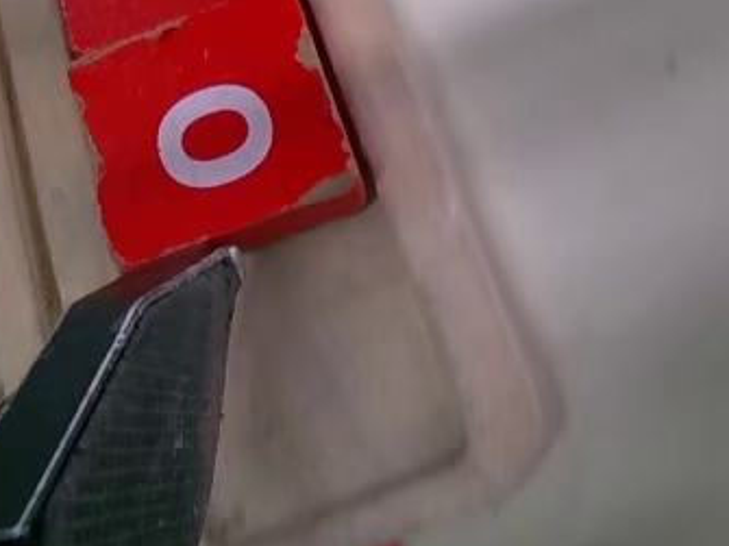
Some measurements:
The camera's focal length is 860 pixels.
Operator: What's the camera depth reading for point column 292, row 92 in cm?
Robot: 11.3
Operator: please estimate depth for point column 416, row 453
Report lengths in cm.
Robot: 10.5
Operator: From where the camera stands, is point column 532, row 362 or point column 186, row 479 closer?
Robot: point column 186, row 479
